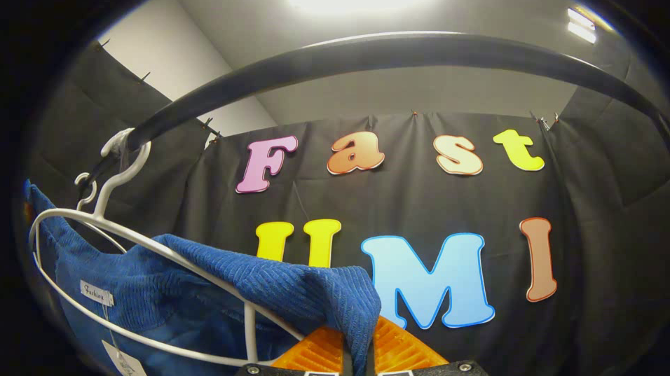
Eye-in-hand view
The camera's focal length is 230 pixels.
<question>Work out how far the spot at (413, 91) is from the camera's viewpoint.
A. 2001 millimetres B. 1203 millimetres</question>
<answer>A</answer>
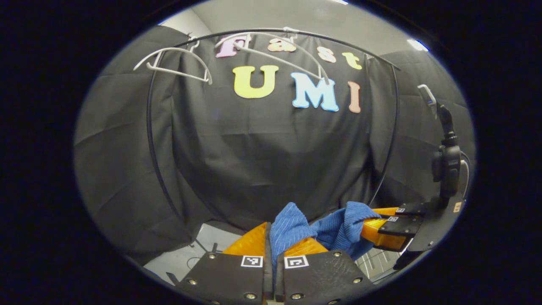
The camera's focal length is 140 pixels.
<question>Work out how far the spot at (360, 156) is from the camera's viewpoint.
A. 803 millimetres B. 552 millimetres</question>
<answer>A</answer>
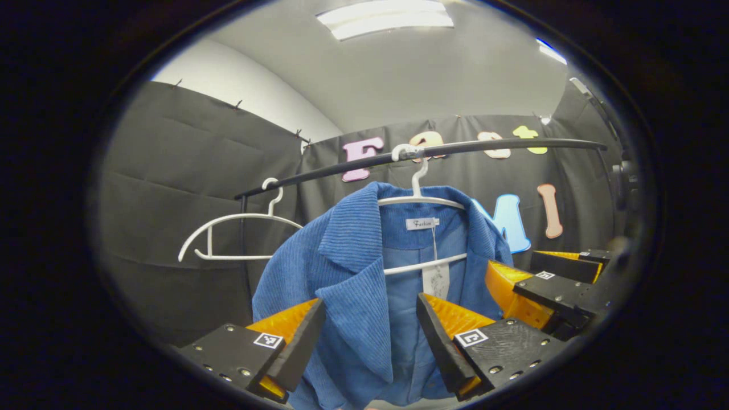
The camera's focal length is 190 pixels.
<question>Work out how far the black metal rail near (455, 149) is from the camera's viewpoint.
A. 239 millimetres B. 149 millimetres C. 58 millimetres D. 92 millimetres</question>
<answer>A</answer>
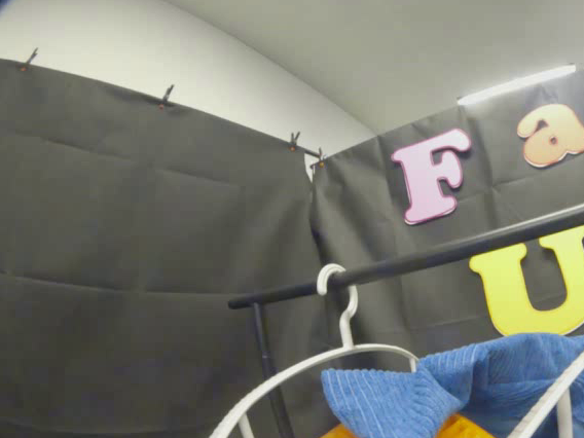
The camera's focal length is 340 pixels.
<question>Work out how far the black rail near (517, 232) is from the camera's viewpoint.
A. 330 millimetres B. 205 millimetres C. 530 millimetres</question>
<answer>B</answer>
